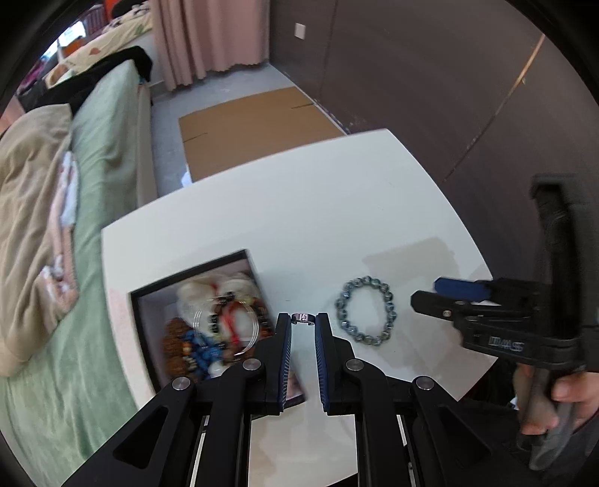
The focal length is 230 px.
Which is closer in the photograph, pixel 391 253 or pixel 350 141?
pixel 391 253

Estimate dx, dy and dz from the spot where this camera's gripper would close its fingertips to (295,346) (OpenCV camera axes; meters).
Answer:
(-0.005, 0.044, 0.071)

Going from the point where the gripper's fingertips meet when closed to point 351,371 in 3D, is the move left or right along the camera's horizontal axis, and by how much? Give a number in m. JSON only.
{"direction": "right", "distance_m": 0.017}

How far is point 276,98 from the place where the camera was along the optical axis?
3.368ft

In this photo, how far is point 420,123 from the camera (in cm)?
56.6

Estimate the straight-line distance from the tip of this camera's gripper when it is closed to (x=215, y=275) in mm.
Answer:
86

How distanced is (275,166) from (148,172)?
58.0 cm

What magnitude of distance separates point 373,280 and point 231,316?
0.140 metres

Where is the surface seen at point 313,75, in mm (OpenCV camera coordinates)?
(61, -950, 902)

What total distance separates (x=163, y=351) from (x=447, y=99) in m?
0.793

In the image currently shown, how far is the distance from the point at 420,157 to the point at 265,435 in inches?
32.22

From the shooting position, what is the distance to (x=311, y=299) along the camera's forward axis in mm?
218

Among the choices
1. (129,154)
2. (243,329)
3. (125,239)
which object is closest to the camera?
(243,329)

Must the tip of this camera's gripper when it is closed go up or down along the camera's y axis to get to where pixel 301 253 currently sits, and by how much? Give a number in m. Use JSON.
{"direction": "up", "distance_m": 0.041}

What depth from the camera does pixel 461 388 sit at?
18.5 cm

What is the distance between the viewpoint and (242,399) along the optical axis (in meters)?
0.056

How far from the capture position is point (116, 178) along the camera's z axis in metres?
0.332

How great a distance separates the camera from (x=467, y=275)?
23.5 cm

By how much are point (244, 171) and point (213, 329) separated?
190mm

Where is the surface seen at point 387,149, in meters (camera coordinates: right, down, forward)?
(0.127, -0.164, 0.296)

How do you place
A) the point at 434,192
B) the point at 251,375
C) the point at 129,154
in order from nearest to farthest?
the point at 251,375 → the point at 434,192 → the point at 129,154

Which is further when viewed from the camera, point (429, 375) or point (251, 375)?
point (429, 375)

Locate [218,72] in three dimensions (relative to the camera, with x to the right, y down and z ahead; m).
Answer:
(-0.587, -1.318, 1.139)

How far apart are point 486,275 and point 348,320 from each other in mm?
207

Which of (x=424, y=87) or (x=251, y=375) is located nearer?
(x=251, y=375)

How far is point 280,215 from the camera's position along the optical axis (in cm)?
24.6

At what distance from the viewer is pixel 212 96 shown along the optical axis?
102.2cm
